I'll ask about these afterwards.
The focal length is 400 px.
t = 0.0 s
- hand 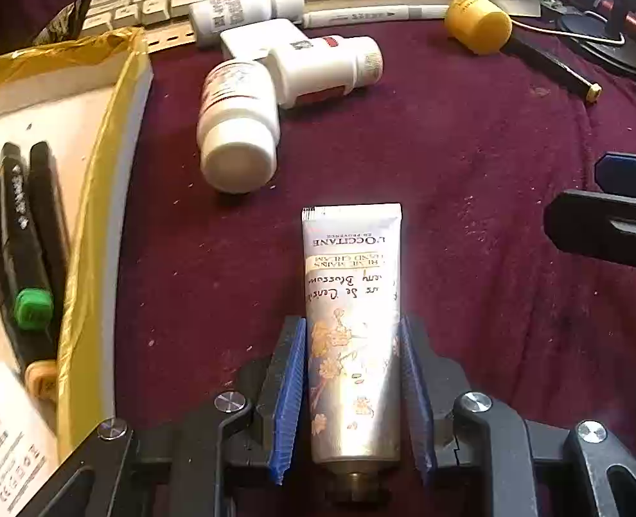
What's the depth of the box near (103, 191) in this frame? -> 128 millimeters
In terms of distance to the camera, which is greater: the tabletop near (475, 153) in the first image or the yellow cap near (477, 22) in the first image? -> the yellow cap
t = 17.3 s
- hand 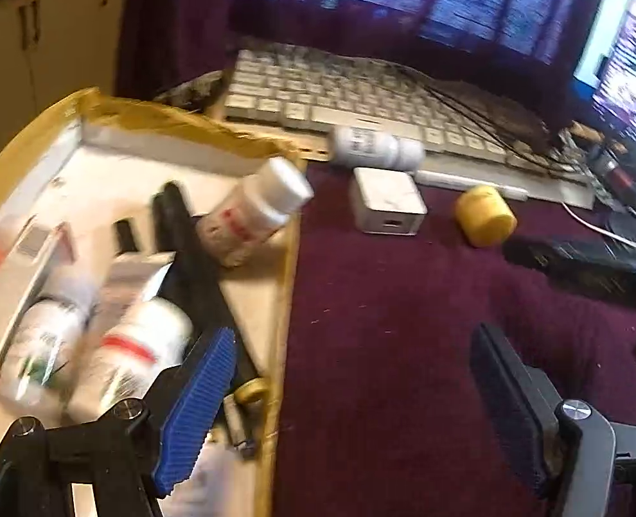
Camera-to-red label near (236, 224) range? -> 203 millimeters
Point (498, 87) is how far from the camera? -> 404 millimeters
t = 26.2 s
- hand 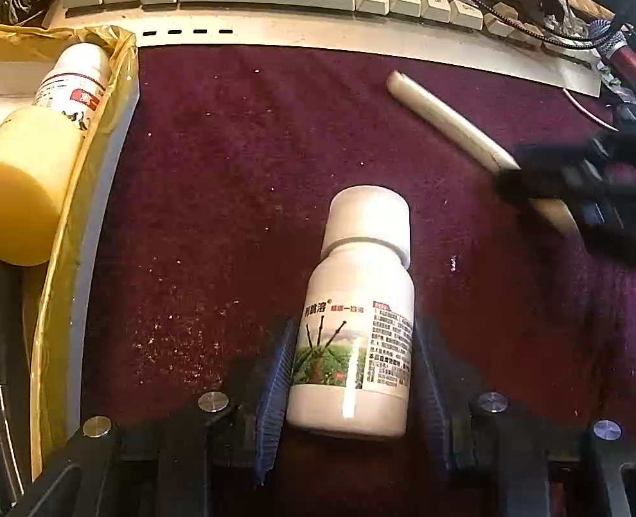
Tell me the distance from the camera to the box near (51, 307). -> 83 millimeters
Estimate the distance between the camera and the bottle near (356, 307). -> 105 millimeters
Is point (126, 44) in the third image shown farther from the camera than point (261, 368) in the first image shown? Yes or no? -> yes
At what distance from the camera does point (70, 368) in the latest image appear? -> 96 millimeters
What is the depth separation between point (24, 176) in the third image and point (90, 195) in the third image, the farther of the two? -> 32 millimeters
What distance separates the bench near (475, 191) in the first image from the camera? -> 164 millimeters
